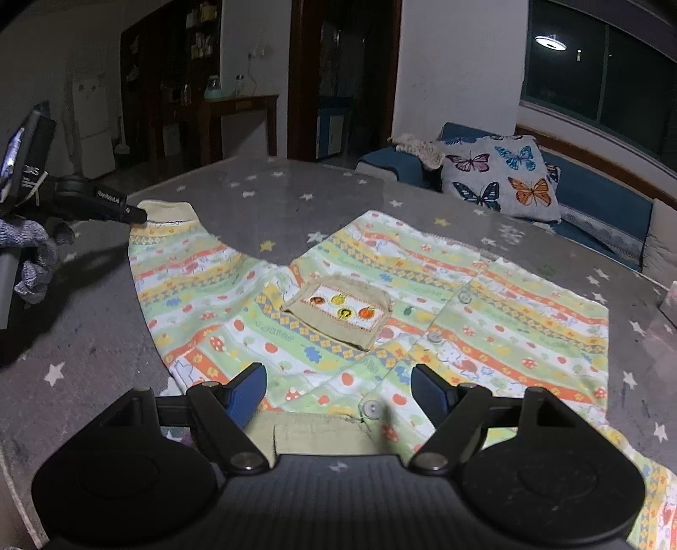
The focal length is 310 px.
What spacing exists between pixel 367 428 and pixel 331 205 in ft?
1.171

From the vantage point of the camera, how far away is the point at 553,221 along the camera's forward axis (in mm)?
1234

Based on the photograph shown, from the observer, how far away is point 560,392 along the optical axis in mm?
197

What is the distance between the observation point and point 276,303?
0.870 feet

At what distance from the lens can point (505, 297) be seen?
0.301 m

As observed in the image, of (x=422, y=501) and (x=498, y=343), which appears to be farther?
(x=498, y=343)

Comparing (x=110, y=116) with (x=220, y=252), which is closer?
(x=220, y=252)

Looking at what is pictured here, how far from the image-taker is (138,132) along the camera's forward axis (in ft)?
10.212

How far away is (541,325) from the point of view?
0.876 feet

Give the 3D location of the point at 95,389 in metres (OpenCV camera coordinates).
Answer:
(-0.186, 0.074, 0.180)

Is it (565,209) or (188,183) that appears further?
(565,209)

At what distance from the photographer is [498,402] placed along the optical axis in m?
0.088

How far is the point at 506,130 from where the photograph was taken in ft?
4.956

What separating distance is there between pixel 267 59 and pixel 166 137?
231.3 cm

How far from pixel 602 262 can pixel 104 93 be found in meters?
4.719

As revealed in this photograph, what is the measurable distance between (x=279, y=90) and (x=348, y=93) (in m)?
1.707

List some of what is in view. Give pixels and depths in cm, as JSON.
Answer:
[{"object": "wooden side table", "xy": [241, 110], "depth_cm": 191.1}, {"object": "top button", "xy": [370, 408], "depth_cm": 18.2}, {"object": "grey star-print bed", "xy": [296, 203], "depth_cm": 46.1}, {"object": "butterfly cushion", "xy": [501, 177], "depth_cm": 126.8}, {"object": "little fruit pocket", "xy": [340, 311], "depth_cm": 27.0}]

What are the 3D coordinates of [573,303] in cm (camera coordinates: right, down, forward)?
(26.9, 1.3, 28.8)
